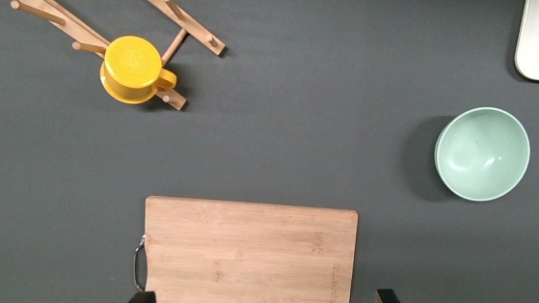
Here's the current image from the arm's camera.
width across the mint-green bowl @ (482,151) (m): 0.135
the mint-green bowl @ (482,151) depth from viewpoint (m): 0.577
